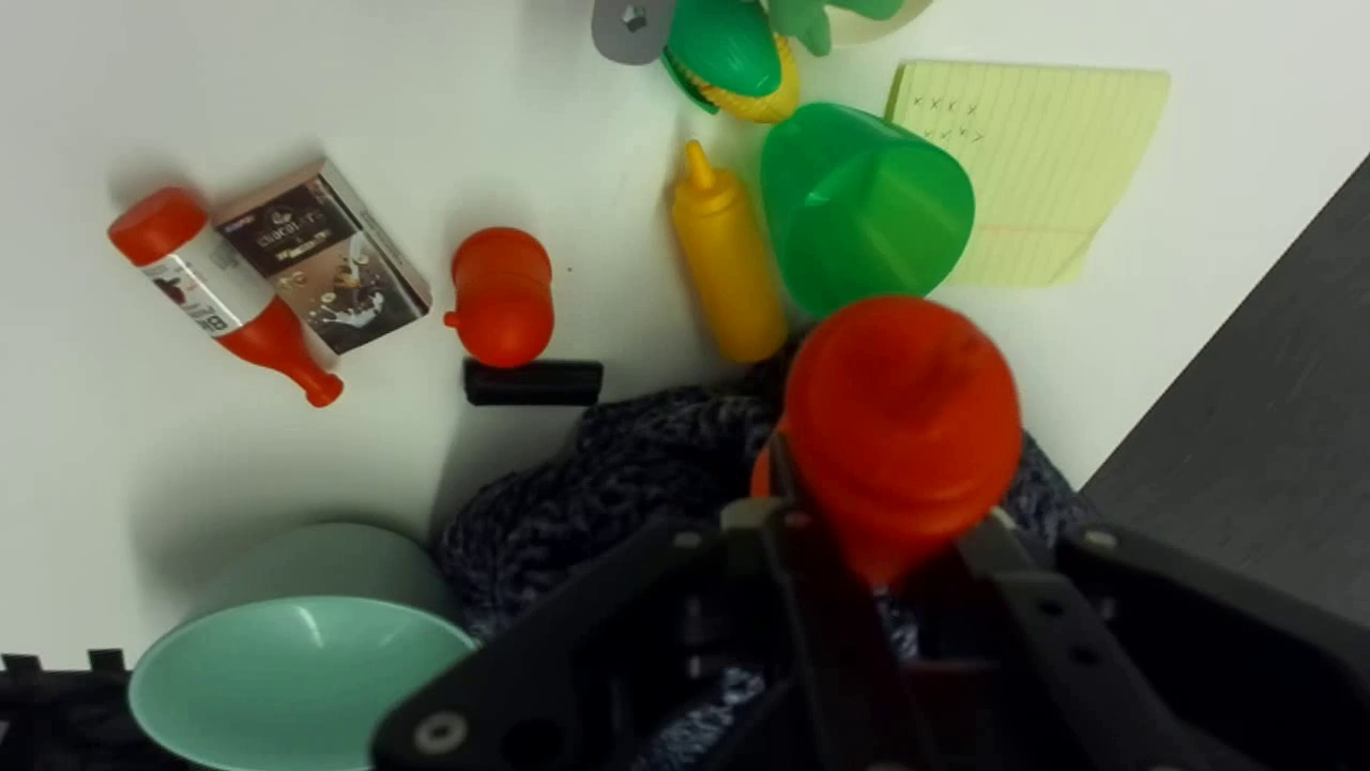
**How wide is the red sauce bottle from the gripper's point of view in m?**
I'd put it at 0.038 meters.

